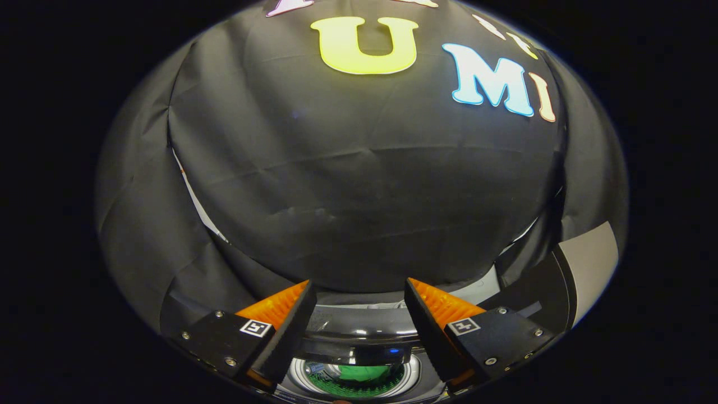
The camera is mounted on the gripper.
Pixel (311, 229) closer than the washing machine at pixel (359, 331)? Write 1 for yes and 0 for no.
0
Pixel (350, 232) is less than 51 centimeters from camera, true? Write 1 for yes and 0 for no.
0
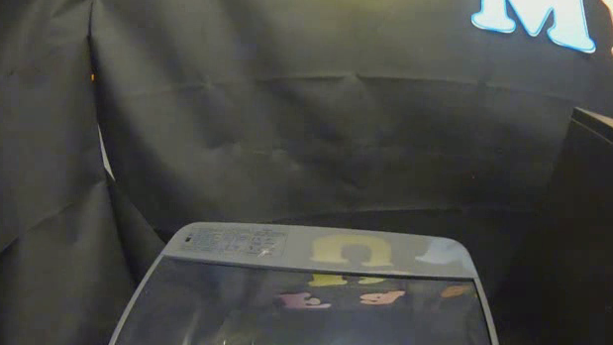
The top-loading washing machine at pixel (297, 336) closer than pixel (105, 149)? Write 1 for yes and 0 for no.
1
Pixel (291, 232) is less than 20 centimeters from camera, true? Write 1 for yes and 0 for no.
0
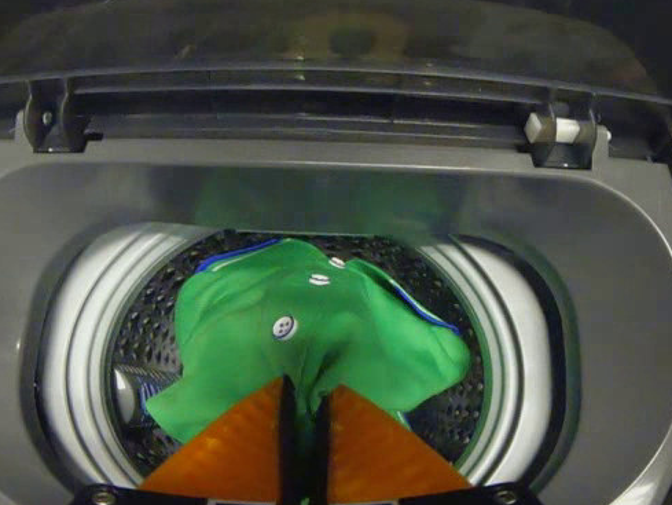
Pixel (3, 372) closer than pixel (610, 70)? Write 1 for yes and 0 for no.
0
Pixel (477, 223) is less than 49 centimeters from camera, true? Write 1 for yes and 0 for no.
1
